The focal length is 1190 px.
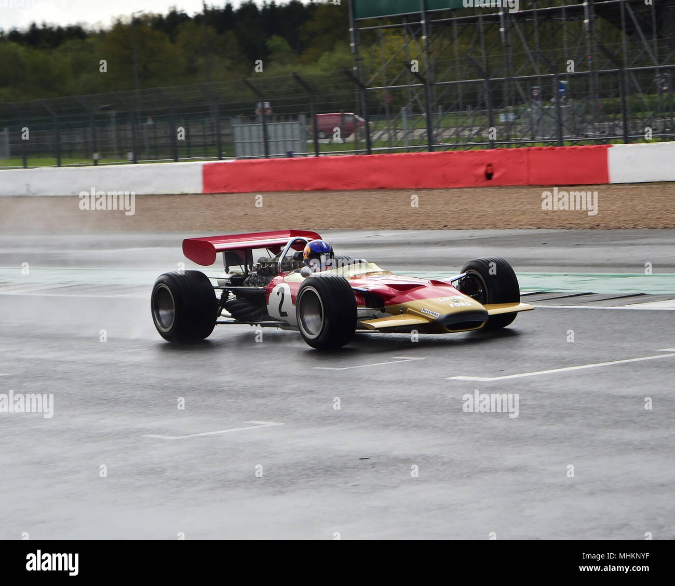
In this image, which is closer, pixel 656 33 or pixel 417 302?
pixel 417 302

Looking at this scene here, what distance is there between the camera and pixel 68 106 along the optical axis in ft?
117

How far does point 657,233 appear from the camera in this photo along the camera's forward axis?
19938 millimetres

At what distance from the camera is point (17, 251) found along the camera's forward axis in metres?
25.2

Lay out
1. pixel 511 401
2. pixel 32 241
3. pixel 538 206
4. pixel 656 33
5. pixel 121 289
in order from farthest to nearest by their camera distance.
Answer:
1. pixel 656 33
2. pixel 32 241
3. pixel 538 206
4. pixel 121 289
5. pixel 511 401

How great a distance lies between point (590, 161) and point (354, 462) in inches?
682

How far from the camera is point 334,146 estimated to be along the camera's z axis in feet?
97.4

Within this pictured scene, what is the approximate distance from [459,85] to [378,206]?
269 inches

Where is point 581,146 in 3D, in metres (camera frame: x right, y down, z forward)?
(4.75, -2.85, 23.08)

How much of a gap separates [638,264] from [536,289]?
93.1 inches

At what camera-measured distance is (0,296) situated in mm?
17141

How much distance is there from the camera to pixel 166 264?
1994cm

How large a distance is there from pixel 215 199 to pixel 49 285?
11.6 meters

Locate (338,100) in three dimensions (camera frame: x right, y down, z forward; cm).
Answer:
(2, -480, 2964)

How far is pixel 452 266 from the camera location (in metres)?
16.9

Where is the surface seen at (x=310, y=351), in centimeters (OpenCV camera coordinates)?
(-25, 53, 1080)

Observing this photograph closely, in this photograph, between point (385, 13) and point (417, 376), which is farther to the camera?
point (385, 13)

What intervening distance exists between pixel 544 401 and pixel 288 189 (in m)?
20.8

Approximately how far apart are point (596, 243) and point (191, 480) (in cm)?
1400

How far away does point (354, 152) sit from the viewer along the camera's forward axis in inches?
1163

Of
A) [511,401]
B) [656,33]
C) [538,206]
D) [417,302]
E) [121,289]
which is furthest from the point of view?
[656,33]

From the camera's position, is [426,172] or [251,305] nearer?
[251,305]

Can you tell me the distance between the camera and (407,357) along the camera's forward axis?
1022 centimetres
